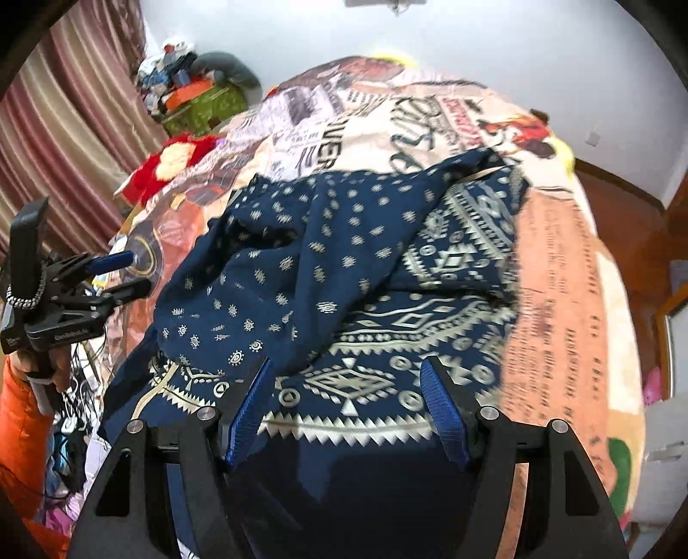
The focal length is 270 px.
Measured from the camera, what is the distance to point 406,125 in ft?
1.153

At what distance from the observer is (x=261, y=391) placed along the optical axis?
0.092 m

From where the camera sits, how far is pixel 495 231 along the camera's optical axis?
0.192m

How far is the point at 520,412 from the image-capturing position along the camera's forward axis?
12.6cm

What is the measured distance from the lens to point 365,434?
0.383ft

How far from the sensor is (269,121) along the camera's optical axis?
57.0cm

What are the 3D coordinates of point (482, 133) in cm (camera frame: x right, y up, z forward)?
(23.8, 27.5, 35.9)

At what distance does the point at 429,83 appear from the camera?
1.655 feet

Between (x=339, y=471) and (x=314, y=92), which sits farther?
(x=314, y=92)

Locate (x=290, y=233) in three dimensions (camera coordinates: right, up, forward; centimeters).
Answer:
(-5.0, 5.0, 22.7)

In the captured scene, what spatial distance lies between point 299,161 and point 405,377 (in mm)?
407

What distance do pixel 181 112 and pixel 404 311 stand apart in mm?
1779

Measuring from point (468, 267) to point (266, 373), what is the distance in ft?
0.551

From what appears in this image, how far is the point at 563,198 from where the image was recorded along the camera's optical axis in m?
0.254

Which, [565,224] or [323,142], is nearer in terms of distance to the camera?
[565,224]

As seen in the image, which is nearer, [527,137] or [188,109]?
[527,137]

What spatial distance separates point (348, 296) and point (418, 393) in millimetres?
80
